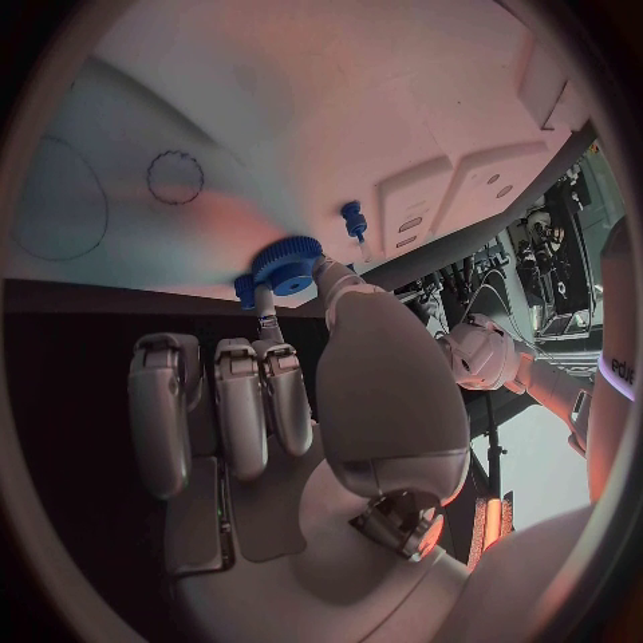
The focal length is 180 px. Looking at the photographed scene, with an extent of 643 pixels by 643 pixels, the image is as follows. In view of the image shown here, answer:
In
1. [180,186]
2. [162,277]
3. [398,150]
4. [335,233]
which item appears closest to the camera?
[180,186]

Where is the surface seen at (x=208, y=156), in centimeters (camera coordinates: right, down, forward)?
(-4.0, -4.9, 4.9)

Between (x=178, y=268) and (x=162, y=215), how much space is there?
0.044 meters

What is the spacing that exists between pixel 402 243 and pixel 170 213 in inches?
7.85

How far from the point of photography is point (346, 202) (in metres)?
0.106

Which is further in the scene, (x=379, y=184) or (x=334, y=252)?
(x=334, y=252)

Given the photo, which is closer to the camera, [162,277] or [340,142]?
[340,142]

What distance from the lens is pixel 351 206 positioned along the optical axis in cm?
10.7

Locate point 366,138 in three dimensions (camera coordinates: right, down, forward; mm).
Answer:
(23, -67, 64)

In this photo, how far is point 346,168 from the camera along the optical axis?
7.9 centimetres

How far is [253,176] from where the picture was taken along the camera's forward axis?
0.218 feet

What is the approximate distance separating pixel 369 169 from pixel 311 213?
0.041 metres

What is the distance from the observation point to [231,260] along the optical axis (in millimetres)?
117

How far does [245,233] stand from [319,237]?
59mm

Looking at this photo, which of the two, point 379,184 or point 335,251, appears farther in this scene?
point 335,251

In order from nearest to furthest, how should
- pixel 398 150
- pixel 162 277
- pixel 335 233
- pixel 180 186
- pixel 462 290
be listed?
pixel 180 186
pixel 398 150
pixel 162 277
pixel 335 233
pixel 462 290

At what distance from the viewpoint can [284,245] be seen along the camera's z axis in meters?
0.119

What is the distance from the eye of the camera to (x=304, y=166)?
7.2cm

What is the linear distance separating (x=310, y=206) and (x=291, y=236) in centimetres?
2.6

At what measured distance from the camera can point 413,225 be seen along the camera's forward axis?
14.2 centimetres

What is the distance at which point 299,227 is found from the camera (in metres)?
0.114

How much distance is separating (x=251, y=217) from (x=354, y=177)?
0.196 feet

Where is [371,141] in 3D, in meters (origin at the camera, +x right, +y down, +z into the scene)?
(0.026, -0.067, 0.066)
